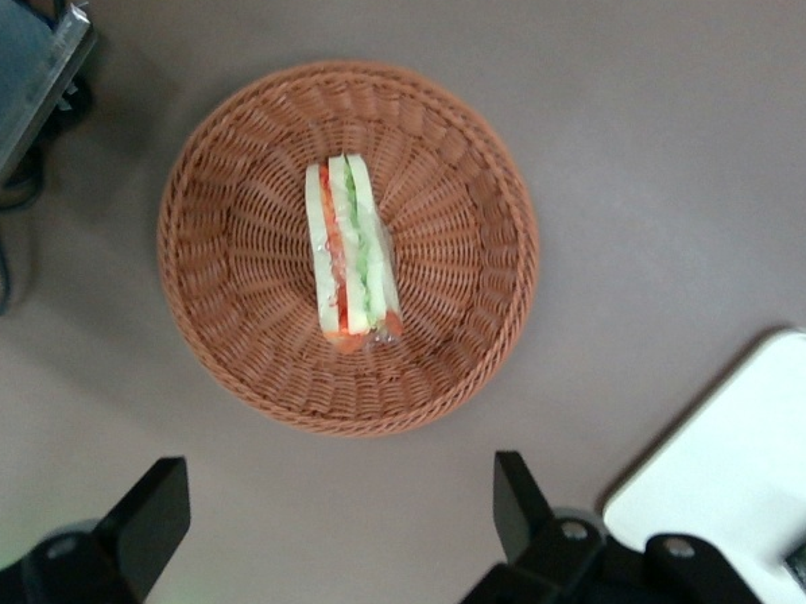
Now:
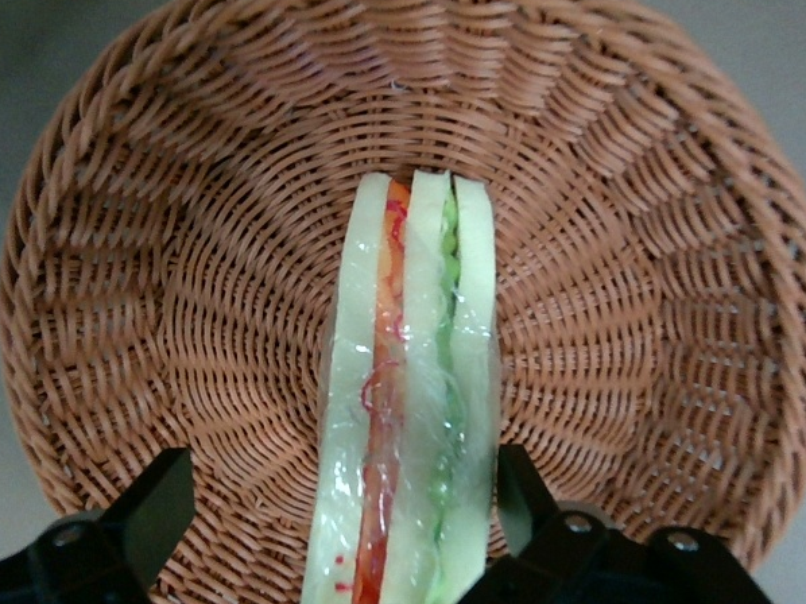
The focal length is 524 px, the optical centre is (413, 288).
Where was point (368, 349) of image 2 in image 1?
[324, 230]
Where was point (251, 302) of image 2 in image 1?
[273, 246]
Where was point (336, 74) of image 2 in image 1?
[282, 126]
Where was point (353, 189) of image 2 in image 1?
[304, 174]
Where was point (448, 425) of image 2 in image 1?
[361, 248]
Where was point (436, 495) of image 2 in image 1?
[360, 269]
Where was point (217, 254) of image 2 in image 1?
[251, 226]
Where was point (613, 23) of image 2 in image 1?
[383, 76]
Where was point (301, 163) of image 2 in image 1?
[278, 171]
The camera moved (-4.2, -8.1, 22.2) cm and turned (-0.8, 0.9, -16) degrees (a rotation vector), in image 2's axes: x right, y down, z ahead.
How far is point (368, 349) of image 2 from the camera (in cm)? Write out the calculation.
Same point in image 1: (324, 230)
Lens distortion: small
Without the rotation = (324, 230) rotated by (0.8, -0.9, 16) degrees = (336, 199)
Shift in y = 199 - 349 = -150 px
Pixels from centre = 199 - 288 = -89 px
Depth = (focal length * move down - pixels from centre * move ahead) / shift = (524 * (-8.1) - (-89) * 22.2) / (-150) = (-4244.4 - (-1975.8)) / (-150) = -2268.6 / (-150) = 15.1 cm
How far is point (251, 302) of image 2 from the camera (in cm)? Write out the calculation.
Same point in image 1: (273, 246)
Lens distortion: small
Without the rotation = (273, 246) rotated by (0.8, -0.9, 16) degrees = (282, 200)
Shift in y = 200 - 302 = -102 px
Pixels from centre = 200 - 288 = -88 px
Depth = (focal length * move down - pixels from centre * move ahead) / shift = (524 * (-8.1) - (-88) * 22.2) / (-102) = (-4244.4 - (-1953.6)) / (-102) = -2290.8 / (-102) = 22.5 cm
